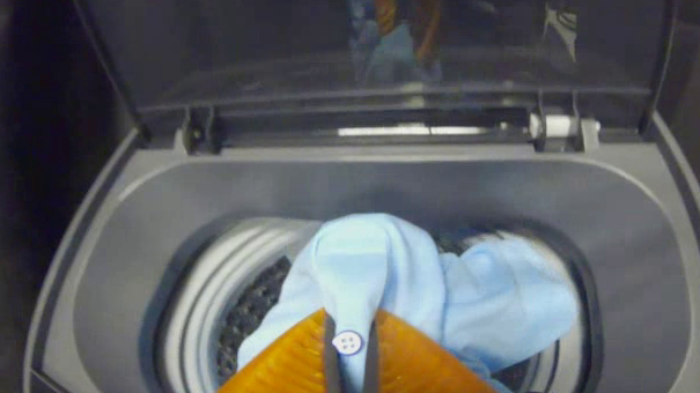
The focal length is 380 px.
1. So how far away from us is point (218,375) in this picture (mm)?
203 millimeters.
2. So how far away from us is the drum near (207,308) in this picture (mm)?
230 millimeters.
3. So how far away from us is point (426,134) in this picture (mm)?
219 millimeters.
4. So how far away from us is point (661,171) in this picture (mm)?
154 millimeters.
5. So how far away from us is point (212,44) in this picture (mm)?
194 millimeters.
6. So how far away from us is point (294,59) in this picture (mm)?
201 millimeters.
